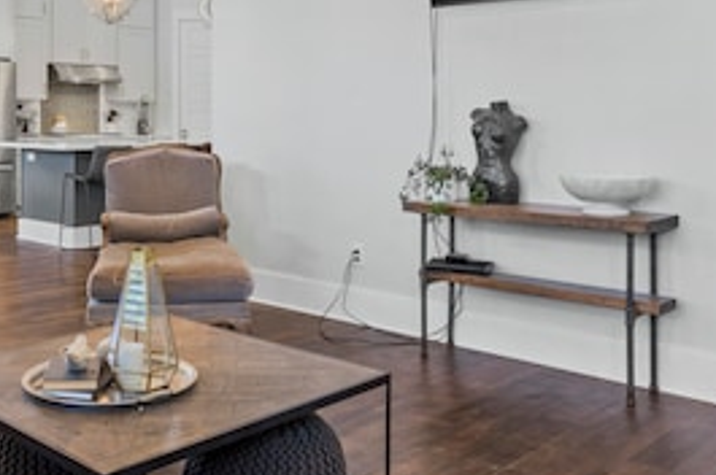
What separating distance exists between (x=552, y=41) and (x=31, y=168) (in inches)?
203

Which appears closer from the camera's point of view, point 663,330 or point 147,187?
point 663,330

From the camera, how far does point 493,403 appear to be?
3473 mm

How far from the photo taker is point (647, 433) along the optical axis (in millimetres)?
3236

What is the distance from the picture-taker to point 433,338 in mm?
4364

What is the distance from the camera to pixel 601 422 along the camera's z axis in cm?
332

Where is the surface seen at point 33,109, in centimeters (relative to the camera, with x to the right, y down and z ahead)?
(-391, -154, 953)

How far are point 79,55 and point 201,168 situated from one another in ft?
20.8

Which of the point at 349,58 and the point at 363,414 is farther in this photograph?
the point at 349,58

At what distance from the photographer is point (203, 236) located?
4.36 m

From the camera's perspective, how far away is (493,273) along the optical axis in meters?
4.08

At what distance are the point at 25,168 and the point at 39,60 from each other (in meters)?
2.76

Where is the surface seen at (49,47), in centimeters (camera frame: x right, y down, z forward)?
(-378, -233, 963)

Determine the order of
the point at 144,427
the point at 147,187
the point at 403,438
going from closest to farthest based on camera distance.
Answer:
1. the point at 144,427
2. the point at 403,438
3. the point at 147,187

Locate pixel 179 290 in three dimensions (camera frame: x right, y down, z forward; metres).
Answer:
(-0.82, 0.23, 3.77)

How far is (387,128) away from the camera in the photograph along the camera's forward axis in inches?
173

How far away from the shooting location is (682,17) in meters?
3.50

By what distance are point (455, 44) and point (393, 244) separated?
1.08 metres

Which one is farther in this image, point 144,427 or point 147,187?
point 147,187

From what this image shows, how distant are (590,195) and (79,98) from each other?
8119 millimetres

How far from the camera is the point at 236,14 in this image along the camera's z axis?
502 centimetres

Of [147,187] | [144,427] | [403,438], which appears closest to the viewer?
[144,427]

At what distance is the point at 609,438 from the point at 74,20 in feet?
28.5
